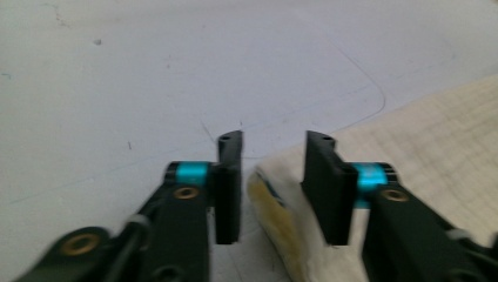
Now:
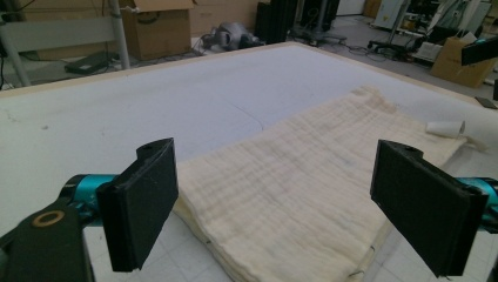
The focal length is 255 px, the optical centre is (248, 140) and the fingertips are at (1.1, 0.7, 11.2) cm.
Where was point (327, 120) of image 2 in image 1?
[495, 110]
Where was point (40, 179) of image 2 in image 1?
[87, 123]
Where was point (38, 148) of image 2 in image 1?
[87, 73]
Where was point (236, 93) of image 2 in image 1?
[347, 34]
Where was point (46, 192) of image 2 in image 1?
[92, 145]
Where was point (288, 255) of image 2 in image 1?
out of view
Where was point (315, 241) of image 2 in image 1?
out of view
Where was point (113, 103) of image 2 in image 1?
[183, 21]
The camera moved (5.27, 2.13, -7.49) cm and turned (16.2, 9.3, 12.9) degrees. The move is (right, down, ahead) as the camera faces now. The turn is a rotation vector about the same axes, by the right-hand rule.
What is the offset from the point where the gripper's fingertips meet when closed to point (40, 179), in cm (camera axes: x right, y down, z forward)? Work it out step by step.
In image 1: (87, 123)
Lens distortion: small
Corrected for the turn = (87, 123) rotated by (-16.2, -9.3, -12.9) degrees = (22, 247)
Shift in y = 247 - 179 = 68 px
Pixels from centre = 247 - 140 = 107 px
Depth = (focal length * move down - pixels from centre * move ahead) / shift = (255 * 2.13 - 107 * (-7.49)) / 68 = (543.15 - (-801.43)) / 68 = 1344.58 / 68 = 19.8 cm
Right of the camera: about -16.3 cm
Down from the camera: about 3.1 cm
Offset = (right, down, depth) - fingertips = (-16.3, 3.1, 19.8) - (1.1, 0.7, 11.2) = (-17.4, 2.4, 8.6) cm
If I closed now, would that point be between the fingertips? no
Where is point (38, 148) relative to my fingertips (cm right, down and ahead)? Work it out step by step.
In image 1: (87, 73)
Lens distortion: small
Corrected for the turn = (87, 73) rotated by (-16.2, -9.3, -12.9) degrees = (21, 189)
Shift in y = 189 - 148 = 41 px
Pixels from centre = 189 - 140 = 49 px
Depth = (focal length * move down - pixels from centre * move ahead) / shift = (255 * 2.13 - 49 * (-7.49)) / 41 = (543.15 - (-367.01)) / 41 = 910.16 / 41 = 22.2 cm
Right of the camera: about -18.5 cm
Down from the camera: about 0.8 cm
Offset = (right, down, depth) - fingertips = (-18.5, 0.8, 22.2) - (1.1, 0.7, 11.2) = (-19.6, 0.1, 11.0) cm
If I closed now, would that point be between the fingertips? no
